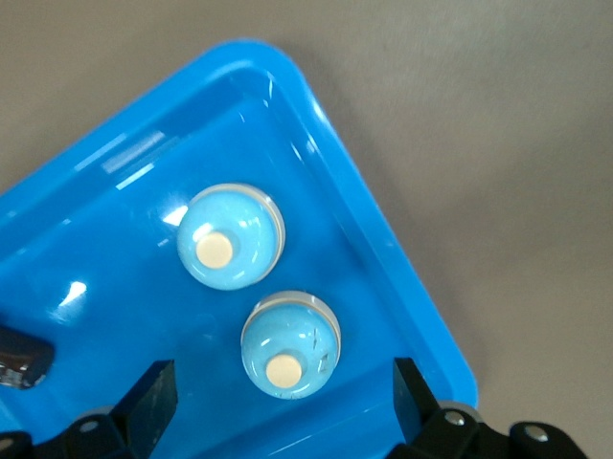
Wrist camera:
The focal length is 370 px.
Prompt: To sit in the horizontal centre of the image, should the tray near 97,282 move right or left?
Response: right

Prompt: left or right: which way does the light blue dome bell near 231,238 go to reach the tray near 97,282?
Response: left

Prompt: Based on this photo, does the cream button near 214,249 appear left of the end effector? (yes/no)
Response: Yes.

